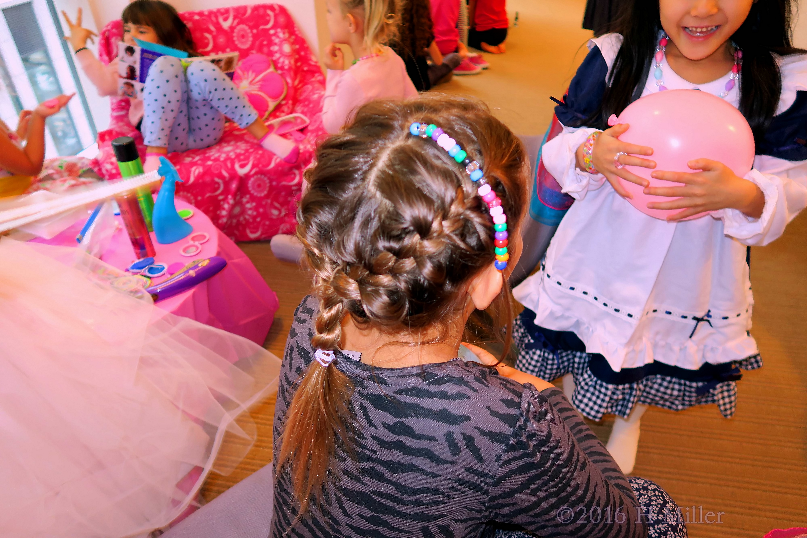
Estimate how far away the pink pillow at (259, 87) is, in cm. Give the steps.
Edge pixels: (243, 58), (277, 104)
Real size ≈ 29.1 cm
Size in pixels = √((277 − 243)² + (104 − 58)²) = 57 px
Focal length ≈ 510 px
Depth = focal length × real size ÷ size in pixels = 510 × 29.1 ÷ 57 = 260.4 cm
